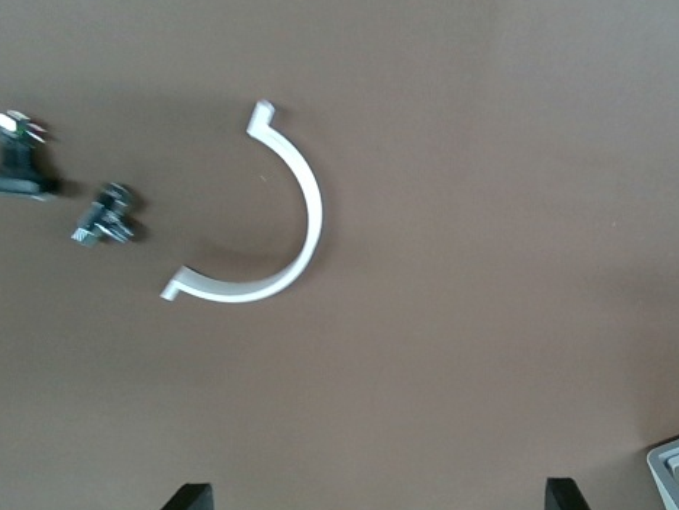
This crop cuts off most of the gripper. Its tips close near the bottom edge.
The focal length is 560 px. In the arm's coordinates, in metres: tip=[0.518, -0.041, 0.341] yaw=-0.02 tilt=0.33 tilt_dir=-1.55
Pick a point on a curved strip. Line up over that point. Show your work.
Curved strip: pixel (192, 282)
Spot straight below the gripper: (399, 188)
Error right in the image ≈ -0.187 m
Error up in the image ≈ -0.079 m
Image right, in the arm's axes = (cos(yaw), sin(yaw)) = (cos(-0.02), sin(-0.02)) = (1.000, -0.020)
Image up, in the arm's axes = (-sin(yaw), cos(yaw)) = (0.020, 1.000)
Move = error right × image right + error up × image up = -0.187 × (1.000, -0.020) + (-0.079) × (0.020, 1.000) = (-0.189, -0.075) m
New position = tip + move = (0.518, -0.041) + (-0.189, -0.075) = (0.329, -0.116) m
Length of the move = √((-0.189)² + (-0.075)²) = 0.203 m
Already lined up (within 0.02 m)? 0.203 ≥ 0.02, so no
